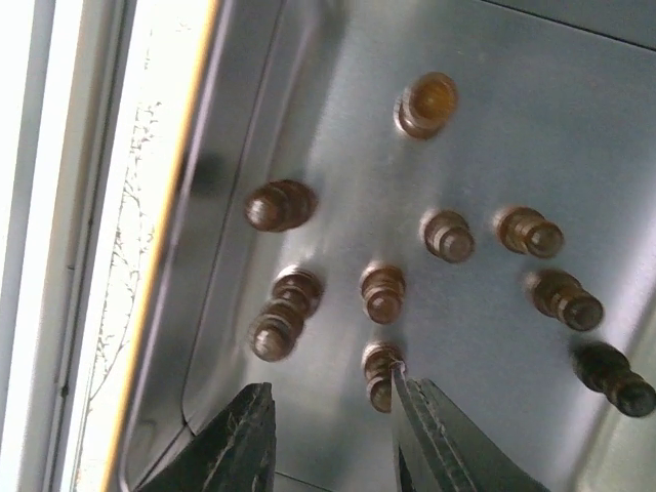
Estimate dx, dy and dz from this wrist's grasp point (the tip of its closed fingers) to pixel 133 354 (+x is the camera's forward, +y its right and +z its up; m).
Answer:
(0.016, -0.052, 0.007)

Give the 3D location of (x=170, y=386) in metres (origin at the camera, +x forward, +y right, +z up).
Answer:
(0.152, -0.054, -0.049)

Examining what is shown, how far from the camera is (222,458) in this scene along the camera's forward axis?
62 millimetres

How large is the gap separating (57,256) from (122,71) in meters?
0.076

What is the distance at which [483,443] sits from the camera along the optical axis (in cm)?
6.4

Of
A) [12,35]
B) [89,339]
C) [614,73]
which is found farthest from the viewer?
[89,339]

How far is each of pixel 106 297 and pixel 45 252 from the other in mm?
28

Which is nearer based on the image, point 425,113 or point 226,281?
point 425,113

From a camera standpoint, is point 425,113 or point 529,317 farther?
point 529,317

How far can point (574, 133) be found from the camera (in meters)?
0.138

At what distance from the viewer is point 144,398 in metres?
0.125

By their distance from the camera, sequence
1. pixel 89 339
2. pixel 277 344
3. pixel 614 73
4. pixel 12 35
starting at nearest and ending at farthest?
pixel 277 344 < pixel 614 73 < pixel 12 35 < pixel 89 339

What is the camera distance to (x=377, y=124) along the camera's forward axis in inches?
5.70

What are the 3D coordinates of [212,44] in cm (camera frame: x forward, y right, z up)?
(10.0, -2.6, 4.6)

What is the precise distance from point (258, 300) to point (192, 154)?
68 millimetres

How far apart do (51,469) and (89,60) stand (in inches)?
6.98

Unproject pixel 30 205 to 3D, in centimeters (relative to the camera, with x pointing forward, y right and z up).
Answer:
(16.6, -11.2, 1.5)

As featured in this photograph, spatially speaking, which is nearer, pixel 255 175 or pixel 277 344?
pixel 277 344

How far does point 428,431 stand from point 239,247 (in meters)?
0.104

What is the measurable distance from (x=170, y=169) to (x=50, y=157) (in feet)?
0.289

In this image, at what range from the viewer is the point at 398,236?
151 millimetres

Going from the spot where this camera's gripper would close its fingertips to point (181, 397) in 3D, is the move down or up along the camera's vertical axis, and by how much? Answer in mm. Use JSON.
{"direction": "down", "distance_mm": 24}

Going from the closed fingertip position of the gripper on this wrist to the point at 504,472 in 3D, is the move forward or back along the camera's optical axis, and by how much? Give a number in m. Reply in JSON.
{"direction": "back", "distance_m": 0.039}

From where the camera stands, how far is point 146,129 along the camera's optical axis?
159mm

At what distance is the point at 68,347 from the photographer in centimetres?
18.4

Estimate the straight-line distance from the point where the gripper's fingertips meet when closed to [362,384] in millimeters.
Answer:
70

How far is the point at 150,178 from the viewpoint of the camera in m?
0.162
